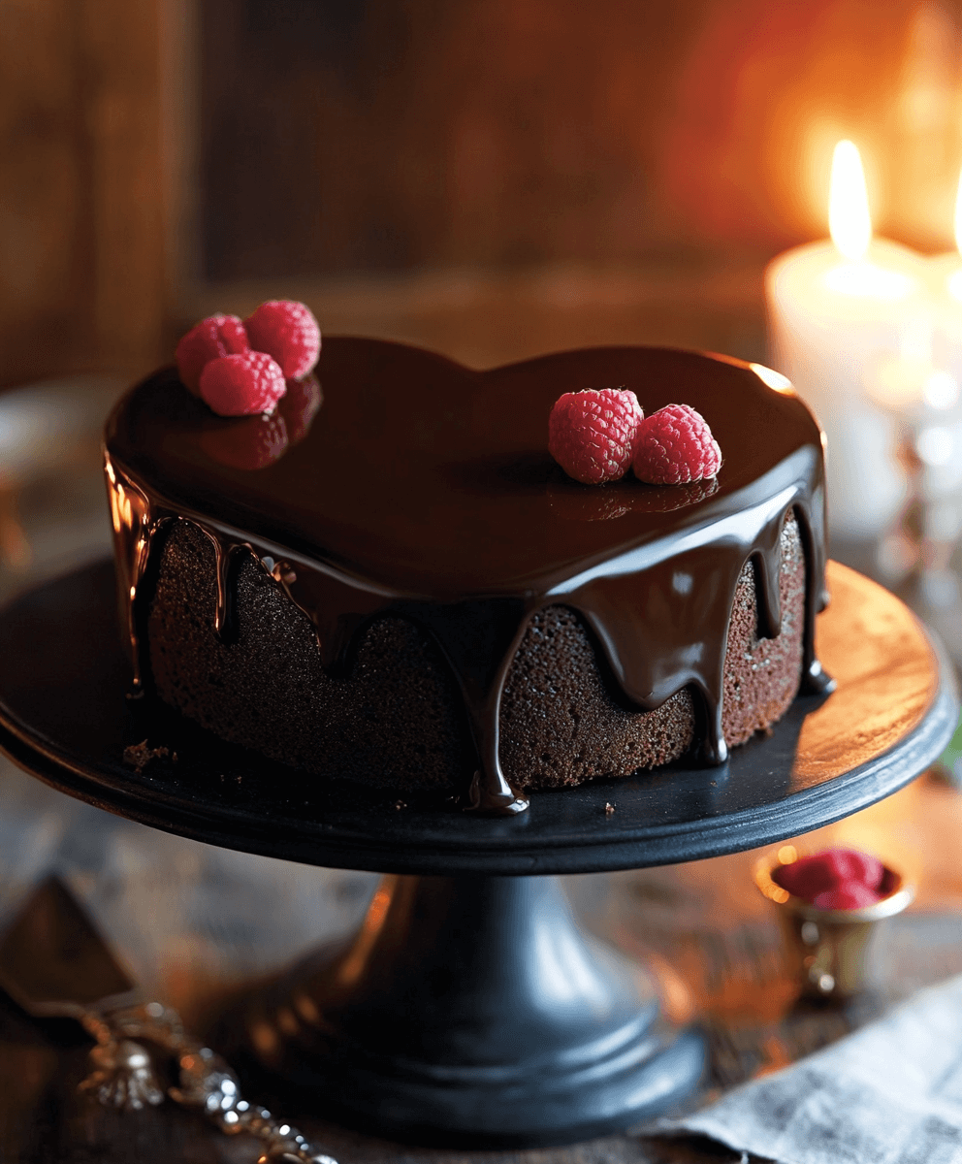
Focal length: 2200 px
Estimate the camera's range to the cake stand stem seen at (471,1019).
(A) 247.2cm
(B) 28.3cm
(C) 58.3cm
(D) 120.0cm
C
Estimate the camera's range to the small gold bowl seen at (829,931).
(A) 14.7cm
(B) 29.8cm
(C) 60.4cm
C
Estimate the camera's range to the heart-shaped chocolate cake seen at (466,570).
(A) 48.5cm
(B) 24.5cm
A
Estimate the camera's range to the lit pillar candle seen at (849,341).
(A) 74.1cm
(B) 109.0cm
A
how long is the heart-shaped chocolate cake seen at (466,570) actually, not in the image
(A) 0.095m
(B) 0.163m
B
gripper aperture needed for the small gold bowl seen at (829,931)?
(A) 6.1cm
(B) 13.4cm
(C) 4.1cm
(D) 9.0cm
C
